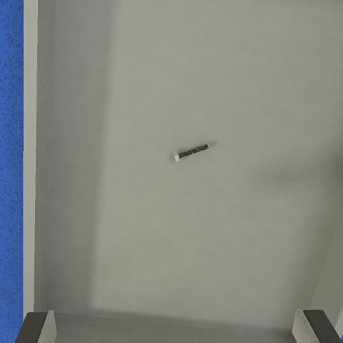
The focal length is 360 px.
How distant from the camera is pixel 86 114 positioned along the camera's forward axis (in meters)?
0.22

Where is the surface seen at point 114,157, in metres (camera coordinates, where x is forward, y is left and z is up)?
(0.231, 0.037, 0.009)

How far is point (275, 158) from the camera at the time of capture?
0.774ft

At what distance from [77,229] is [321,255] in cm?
17.4

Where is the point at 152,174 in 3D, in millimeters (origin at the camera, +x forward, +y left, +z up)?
(236, 13, -2)

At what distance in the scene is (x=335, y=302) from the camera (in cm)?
24.7

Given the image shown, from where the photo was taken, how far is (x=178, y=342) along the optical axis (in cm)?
26.5

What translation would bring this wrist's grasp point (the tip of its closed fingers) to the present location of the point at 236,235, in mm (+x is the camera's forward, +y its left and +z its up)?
(99, -44, 20)

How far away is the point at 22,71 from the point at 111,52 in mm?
56

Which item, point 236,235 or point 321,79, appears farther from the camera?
point 236,235

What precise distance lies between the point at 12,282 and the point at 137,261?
3.82 inches

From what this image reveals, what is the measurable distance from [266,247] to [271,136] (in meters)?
0.08

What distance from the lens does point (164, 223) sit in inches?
9.80

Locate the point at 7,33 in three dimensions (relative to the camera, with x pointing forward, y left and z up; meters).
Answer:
(0.204, 0.096, 0.081)

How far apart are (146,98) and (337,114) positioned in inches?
4.62

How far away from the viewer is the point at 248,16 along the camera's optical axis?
206 millimetres

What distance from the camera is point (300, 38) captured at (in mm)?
211

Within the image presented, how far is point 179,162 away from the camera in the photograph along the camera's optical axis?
23.4 cm

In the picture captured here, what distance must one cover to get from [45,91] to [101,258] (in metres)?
0.12

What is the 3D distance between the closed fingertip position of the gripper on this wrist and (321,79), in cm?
16.2

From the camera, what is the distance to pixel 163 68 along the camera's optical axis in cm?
21.3
